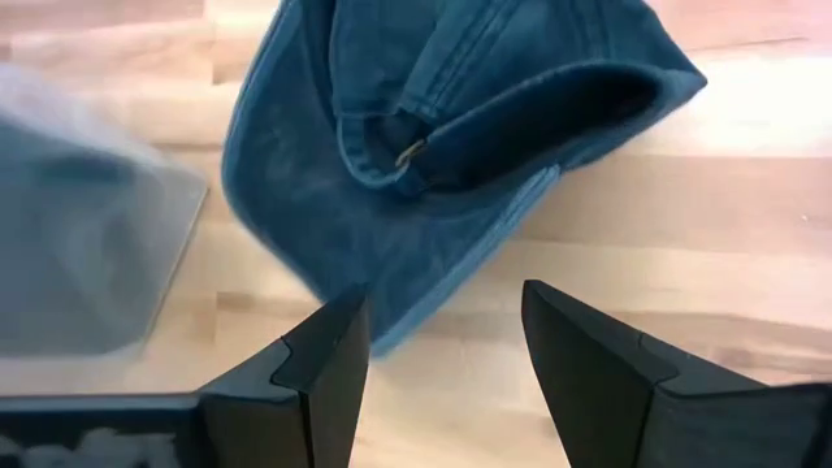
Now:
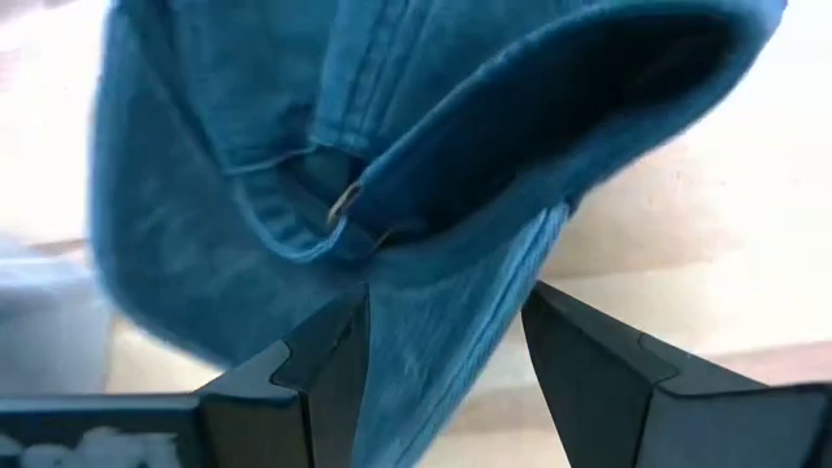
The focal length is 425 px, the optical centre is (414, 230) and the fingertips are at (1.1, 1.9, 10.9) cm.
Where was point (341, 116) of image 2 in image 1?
[423, 93]
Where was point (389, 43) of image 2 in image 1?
[467, 52]
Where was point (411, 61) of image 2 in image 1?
[479, 67]
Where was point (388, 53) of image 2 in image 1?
[464, 59]
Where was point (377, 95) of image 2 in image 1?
[451, 85]
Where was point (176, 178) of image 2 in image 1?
[293, 110]
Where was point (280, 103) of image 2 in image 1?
[379, 76]
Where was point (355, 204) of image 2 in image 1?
[418, 155]
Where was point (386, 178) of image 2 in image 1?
[446, 141]
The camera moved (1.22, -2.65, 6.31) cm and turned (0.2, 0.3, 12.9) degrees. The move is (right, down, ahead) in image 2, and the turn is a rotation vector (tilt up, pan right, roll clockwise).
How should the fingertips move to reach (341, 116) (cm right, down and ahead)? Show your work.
Match in image 1: (423, 93)
Lens distortion: small
Corrected for the turn = (423, 93) rotated by (-0.2, -0.3, -12.9) degrees = (390, 96)
Parallax in x = 390 − 341 = 49 px
Pixels from centre = 390 − 414 = -24 px
Depth = (focal length × move right − pixels from centre × move ahead) / parallax = (425 × 1.22 − (-24) × 6.31) / 49 = (518.5 − (-151.44)) / 49 = 669.94 / 49 = 13.7 cm
Right of the camera = (x − centre x) × depth / focal length = (341 − 414) × 13.7 / 425 = -2.4 cm
Down from the camera = (y − centre y) × depth / focal length = (116 − 230) × 13.7 / 425 = -3.7 cm
Offset = (right, down, depth) − fingertips = (-2.4, -3.7, 13.7) − (1.1, 1.9, 10.9) = (-3.5, -5.6, 2.8) cm
Between the fingers? no
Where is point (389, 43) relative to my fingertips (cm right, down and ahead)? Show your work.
Match in image 1: (467, 52)
Lens distortion: small
Corrected for the turn = (467, 52) rotated by (-0.2, -0.3, -12.9) degrees = (424, 47)
Parallax in x = 424 − 389 = 35 px
Pixels from centre = 424 − 414 = 10 px
Depth = (focal length × move right − pixels from centre × move ahead) / parallax = (425 × 1.22 − 10 × 6.31) / 35 = (518.5 − 63.1) / 35 = 455.4 / 35 = 13.0 cm
Right of the camera = (x − centre x) × depth / focal length = (389 − 414) × 13.0 / 425 = -0.8 cm
Down from the camera = (y − centre y) × depth / focal length = (43 − 230) × 13.0 / 425 = -5.7 cm
Offset = (right, down, depth) − fingertips = (-0.8, -5.7, 13.0) − (1.1, 1.9, 10.9) = (-1.9, -7.6, 2.1) cm
Between the fingers? no
